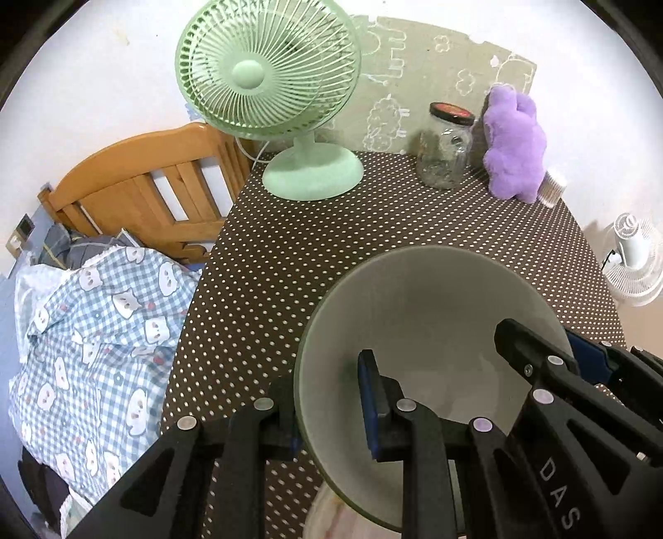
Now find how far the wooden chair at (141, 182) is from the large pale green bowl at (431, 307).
70.7 cm.
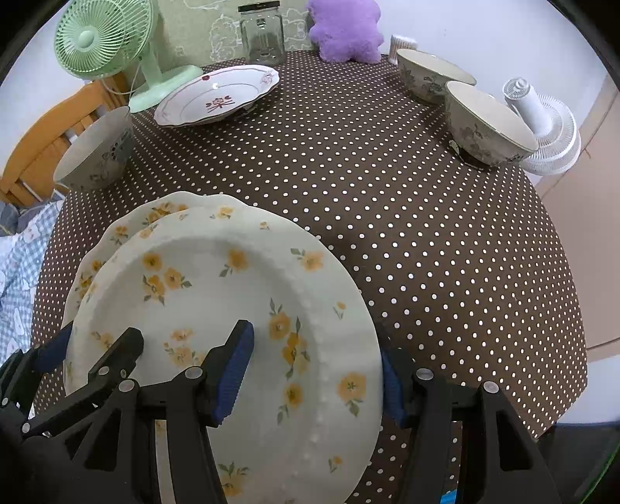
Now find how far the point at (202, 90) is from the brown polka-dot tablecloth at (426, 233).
36.6 cm.
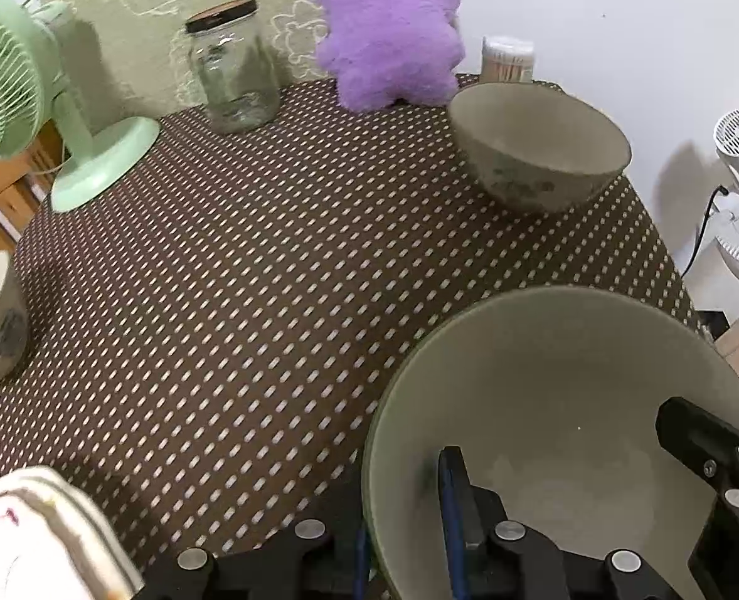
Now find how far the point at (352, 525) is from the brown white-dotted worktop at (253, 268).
20.5 cm.
